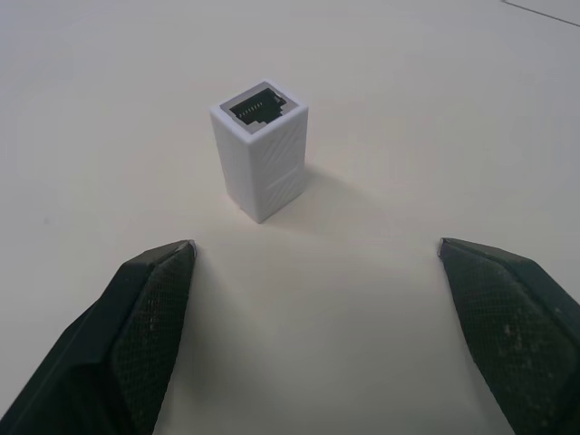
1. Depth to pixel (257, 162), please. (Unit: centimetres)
I'd estimate 9.2 centimetres.
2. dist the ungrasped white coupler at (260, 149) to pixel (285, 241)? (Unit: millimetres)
That's roughly 31 millimetres.
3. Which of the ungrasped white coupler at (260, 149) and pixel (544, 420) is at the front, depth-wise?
That would be pixel (544, 420).
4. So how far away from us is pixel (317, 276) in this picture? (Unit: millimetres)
Pixel (317, 276) sits about 102 millimetres away.
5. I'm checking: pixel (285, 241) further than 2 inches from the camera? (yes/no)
yes
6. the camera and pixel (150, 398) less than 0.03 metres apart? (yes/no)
no
